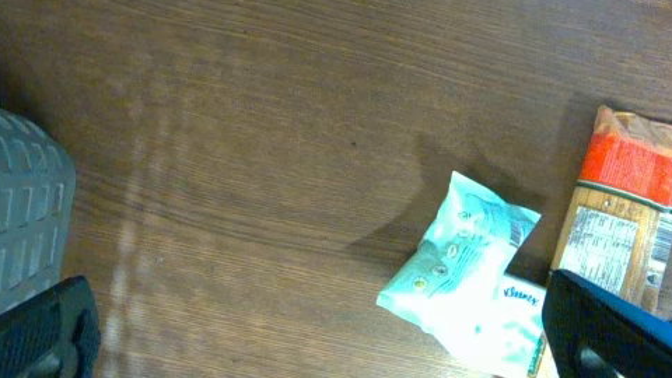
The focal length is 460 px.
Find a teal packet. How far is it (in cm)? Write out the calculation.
Position in the image: (438, 291)
Edges: (423, 329), (493, 192)
Apparent span = √((493 - 423)² + (329 - 192)²) = 154 px
Actual span ≈ 11.8 cm
Distance from the camera = focal length × actual span / apparent span = 460 × 11.8 / 154 = 35.2 cm
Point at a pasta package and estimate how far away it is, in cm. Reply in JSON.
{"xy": [644, 153], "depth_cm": 35.5}
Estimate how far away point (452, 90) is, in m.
0.387
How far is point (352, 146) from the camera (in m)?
0.379
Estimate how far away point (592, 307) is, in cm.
7.7
